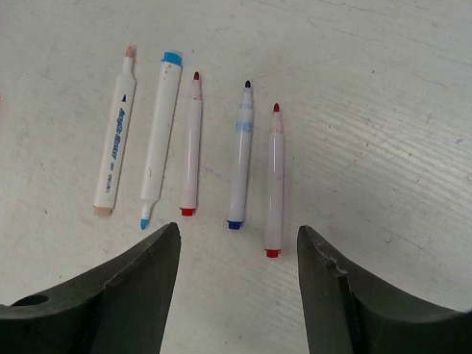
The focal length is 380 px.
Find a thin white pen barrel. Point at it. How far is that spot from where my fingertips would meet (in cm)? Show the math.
Where the fingertips would meet: pixel (237, 235), depth: about 14.9 cm
Thin white pen barrel: pixel (193, 115), depth: about 23.0 cm
Ahead = object depth - fingertip depth = 23.0 - 14.9 = 8.1 cm
Right of the fingertips: about -3.0 cm
Down from the fingertips: about -6.4 cm
Distance = sqrt(ahead^2 + right^2 + down^2) = sqrt(8.1^2 + (-3.0)^2 + (-6.4)^2) = 10.8 cm
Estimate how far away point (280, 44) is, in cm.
21.9
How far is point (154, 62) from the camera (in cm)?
24.3
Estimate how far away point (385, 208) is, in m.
0.205
